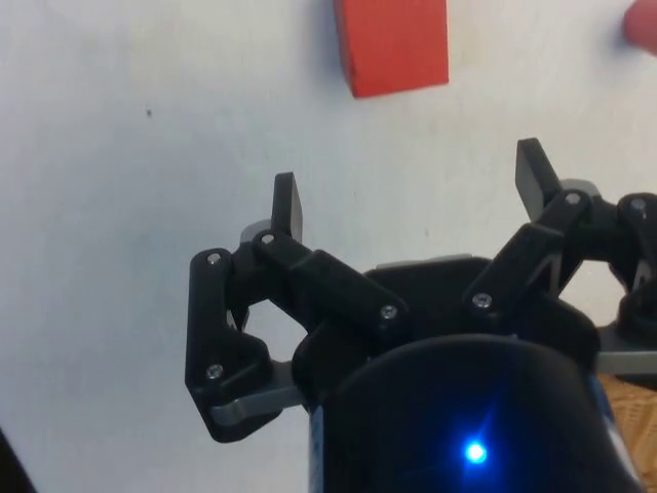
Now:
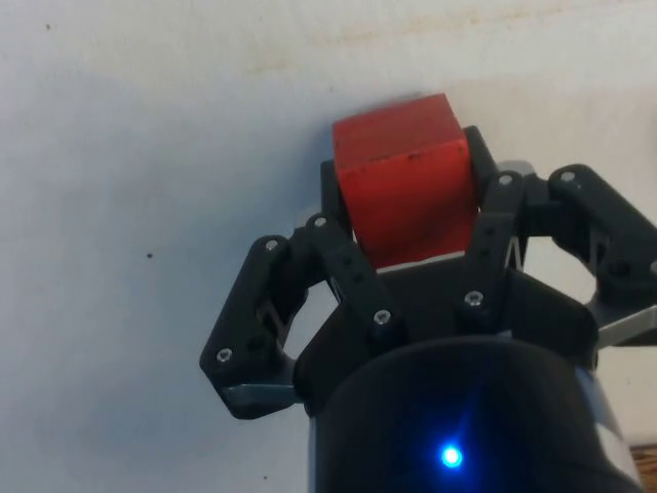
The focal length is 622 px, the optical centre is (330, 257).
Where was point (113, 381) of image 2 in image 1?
[100, 240]
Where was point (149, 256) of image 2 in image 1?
[148, 113]
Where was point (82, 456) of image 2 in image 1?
[60, 317]
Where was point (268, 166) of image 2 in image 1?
[265, 38]
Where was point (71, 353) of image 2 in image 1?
[64, 207]
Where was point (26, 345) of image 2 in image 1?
[23, 194]
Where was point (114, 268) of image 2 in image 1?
[116, 123]
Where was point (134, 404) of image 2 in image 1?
[117, 266]
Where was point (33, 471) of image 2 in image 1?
[10, 330]
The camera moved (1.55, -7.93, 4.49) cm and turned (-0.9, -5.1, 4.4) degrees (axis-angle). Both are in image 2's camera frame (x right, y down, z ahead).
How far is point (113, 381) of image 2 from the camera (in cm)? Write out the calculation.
In image 1: (100, 240)
Lens distortion: small
Without the rotation = (100, 240) rotated by (0.9, 5.1, -4.4) degrees = (160, 246)
Parallax in y = 246 - 381 = -135 px
Pixels from centre = 246 - 257 = -11 px
Depth = (focal length × move down - pixels from centre × move ahead) / parallax = (622 × (-7.93) - (-11) × 4.49) / (-135) = (-4932.46 - (-49.39)) / (-135) = -4883.07 / (-135) = 36.2 cm
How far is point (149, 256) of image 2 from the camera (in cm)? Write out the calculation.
In image 1: (148, 113)
Lens distortion: small
Without the rotation = (148, 113) rotated by (0.9, 5.1, -4.4) degrees = (196, 118)
Parallax in y = 118 - 256 = -138 px
Pixels from centre = 118 - 257 = -139 px
Depth = (focal length × move down - pixels from centre × move ahead) / parallax = (622 × (-7.93) - (-139) × 4.49) / (-138) = (-4932.46 - (-624.11)) / (-138) = -4308.35 / (-138) = 31.2 cm
